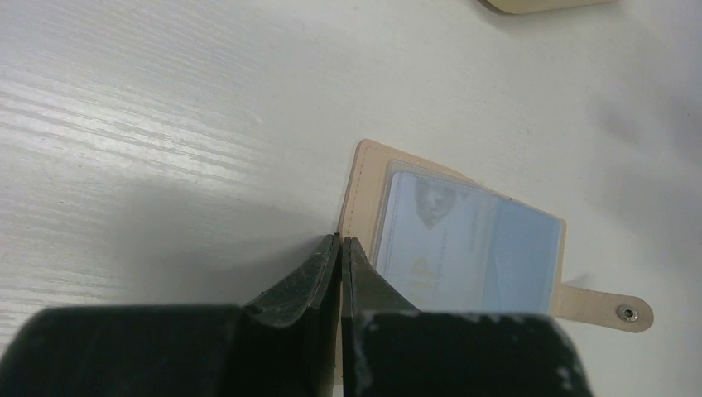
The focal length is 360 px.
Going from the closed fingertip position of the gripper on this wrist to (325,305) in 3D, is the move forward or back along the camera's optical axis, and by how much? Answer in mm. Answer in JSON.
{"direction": "back", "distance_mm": 59}

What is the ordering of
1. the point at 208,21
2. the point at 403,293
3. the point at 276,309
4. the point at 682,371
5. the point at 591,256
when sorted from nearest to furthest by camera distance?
the point at 276,309 → the point at 208,21 → the point at 403,293 → the point at 591,256 → the point at 682,371

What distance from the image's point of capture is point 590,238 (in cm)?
24.9

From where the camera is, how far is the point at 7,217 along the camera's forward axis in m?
0.102

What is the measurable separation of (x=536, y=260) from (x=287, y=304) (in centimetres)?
18.5

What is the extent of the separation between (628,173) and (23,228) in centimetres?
35.4

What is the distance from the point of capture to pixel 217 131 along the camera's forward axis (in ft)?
0.426

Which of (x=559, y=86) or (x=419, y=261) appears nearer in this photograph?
(x=419, y=261)

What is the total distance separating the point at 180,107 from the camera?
0.124m

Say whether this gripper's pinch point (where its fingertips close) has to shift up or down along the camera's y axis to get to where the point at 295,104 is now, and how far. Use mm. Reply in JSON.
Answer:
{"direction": "up", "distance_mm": 56}

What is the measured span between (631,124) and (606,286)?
12.7cm

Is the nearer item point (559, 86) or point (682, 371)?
point (559, 86)

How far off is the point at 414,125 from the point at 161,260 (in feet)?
0.400

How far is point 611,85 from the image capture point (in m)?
0.261

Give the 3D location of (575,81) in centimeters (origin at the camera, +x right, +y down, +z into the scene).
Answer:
(14.8, -8.2, 23.9)

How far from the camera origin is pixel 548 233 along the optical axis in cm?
22.2

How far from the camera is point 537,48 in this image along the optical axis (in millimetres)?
219

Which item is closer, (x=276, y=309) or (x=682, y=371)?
(x=276, y=309)

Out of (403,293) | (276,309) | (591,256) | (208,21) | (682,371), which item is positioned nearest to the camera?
(276,309)

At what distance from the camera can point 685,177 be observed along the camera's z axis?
1.065ft

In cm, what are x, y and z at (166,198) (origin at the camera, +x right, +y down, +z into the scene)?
(-6.5, -0.1, 12.2)

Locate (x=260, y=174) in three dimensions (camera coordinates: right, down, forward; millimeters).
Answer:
(-37, -11, 138)

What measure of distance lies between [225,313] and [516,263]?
204mm

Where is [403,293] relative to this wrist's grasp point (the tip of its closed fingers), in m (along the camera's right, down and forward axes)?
(0.027, 0.026, 0.019)

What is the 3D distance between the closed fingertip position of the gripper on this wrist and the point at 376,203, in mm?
24

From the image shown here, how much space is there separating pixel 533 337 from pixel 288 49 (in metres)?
0.139

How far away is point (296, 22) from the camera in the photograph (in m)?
0.144
